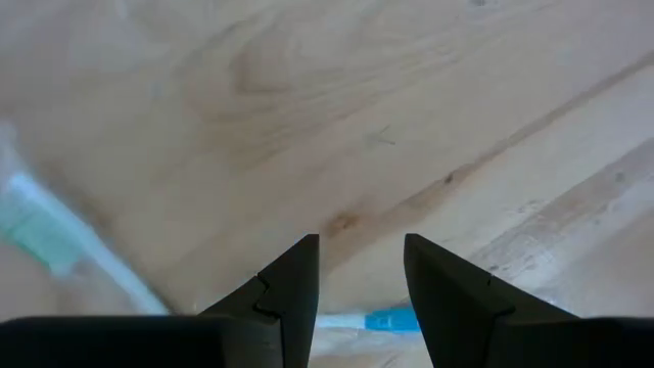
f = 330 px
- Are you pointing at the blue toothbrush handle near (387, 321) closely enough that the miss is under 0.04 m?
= No.
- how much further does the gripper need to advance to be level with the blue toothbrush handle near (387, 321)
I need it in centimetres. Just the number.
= 3.7
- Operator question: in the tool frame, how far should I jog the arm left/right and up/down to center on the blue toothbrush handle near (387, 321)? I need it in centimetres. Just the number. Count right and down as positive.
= [1.9, 6.5]
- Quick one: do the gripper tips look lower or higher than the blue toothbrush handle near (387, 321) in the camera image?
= Higher.
